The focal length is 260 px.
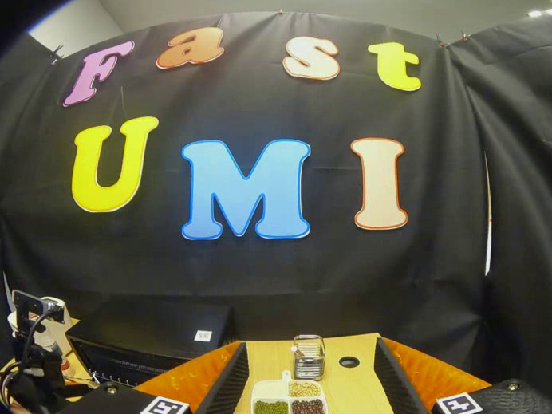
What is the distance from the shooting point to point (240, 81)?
72.8 centimetres

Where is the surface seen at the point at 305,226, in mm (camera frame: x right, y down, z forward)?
(82, 62, 701)

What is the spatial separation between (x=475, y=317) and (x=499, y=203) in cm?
46.7

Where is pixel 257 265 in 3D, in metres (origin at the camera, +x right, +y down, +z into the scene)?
(-0.054, 0.181, 0.695)

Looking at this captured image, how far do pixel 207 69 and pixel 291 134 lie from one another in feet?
1.309

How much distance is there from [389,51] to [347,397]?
132.8 cm

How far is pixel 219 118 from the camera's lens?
71.4 centimetres

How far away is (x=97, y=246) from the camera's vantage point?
665 mm

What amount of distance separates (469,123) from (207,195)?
3.174ft

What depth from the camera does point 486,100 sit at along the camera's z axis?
0.667 m

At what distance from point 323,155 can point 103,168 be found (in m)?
0.688

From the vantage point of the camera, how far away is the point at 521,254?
0.510 m

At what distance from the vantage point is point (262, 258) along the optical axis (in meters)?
0.697

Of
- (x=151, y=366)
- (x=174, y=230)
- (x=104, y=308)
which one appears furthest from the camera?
(x=174, y=230)

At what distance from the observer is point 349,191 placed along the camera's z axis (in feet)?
2.364

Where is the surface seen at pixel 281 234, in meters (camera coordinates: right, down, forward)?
(0.014, 0.086, 0.695)

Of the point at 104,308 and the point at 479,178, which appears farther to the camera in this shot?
the point at 479,178

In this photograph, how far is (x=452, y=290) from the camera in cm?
67.0

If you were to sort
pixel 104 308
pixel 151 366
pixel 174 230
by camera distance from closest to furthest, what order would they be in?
pixel 151 366 < pixel 104 308 < pixel 174 230

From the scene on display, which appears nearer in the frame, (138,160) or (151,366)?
(151,366)

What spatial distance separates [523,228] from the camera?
516 mm

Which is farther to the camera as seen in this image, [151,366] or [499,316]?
[499,316]

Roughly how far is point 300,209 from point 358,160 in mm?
243
